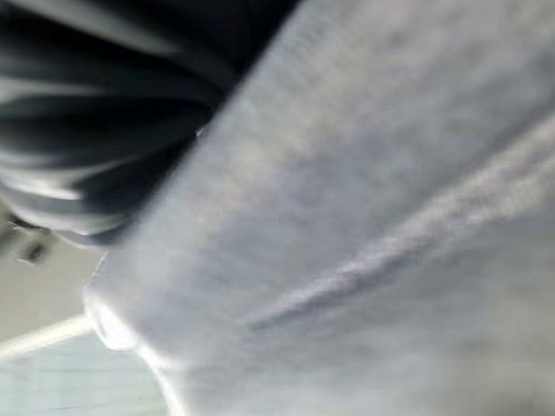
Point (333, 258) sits 7.2 cm from the camera.
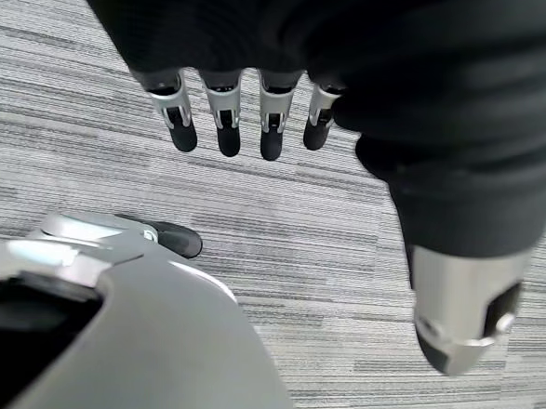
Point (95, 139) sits 56.4 cm from the camera.
